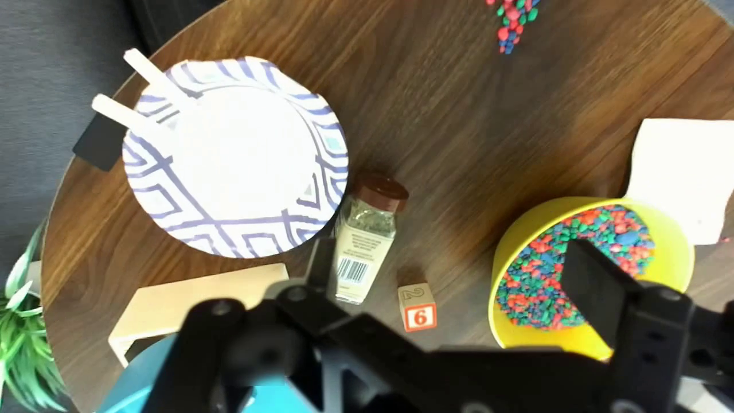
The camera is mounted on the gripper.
Which is farther away in this picture, the spot at (622, 190) or the spot at (210, 320)? Reply in plain English.
When the spot at (622, 190) and the spot at (210, 320) are compared by camera distance, the farther is the spot at (622, 190).

Which is farther away in this picture, the spot at (432, 245) or the spot at (20, 76)? Reply in plain English.
When the spot at (432, 245) and the spot at (20, 76) are compared by camera distance, the farther is the spot at (20, 76).

Which is farther away in this picture, the spot at (26, 194) or the spot at (572, 58)? Reply in plain English.
When the spot at (26, 194) and the spot at (572, 58) are compared by camera distance, the farther is the spot at (26, 194).

Distance of the spot at (230, 100) from the lens in inches? Reply in plain English.
Looking through the camera, the spot at (230, 100) is about 11.9 inches away.

